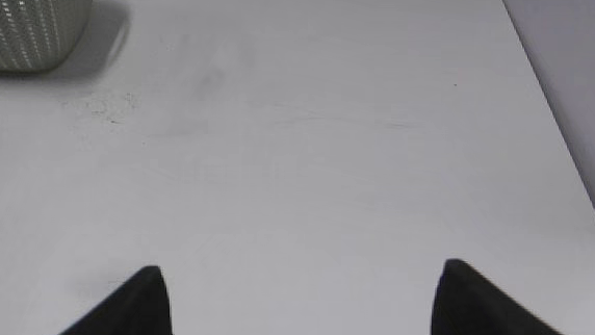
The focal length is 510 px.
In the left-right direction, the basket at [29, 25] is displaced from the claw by 21.2 centimetres to the left.
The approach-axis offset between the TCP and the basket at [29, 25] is 33.4 centimetres.
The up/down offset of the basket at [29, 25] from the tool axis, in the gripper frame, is 2.9 centimetres up.
